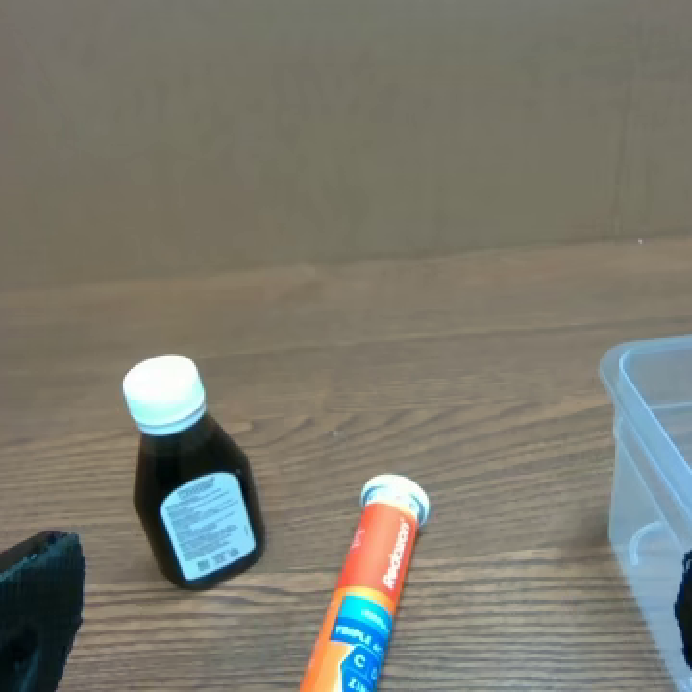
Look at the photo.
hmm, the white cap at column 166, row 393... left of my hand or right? Left for the white cap at column 166, row 393.
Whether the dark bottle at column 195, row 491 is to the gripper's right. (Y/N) N
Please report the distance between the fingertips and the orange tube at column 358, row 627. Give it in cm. 16.3 cm.
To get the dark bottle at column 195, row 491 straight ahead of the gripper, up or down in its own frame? The gripper should go down.
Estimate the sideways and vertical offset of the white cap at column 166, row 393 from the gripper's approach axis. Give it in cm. It's 8.5 cm left and 5.5 cm down.
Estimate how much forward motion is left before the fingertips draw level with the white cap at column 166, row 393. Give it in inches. About 5.8 in along the axis.
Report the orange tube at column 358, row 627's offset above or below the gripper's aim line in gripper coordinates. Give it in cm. You'd move 13.0 cm down.
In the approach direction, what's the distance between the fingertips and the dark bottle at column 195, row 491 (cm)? Roughly 14.2 cm.
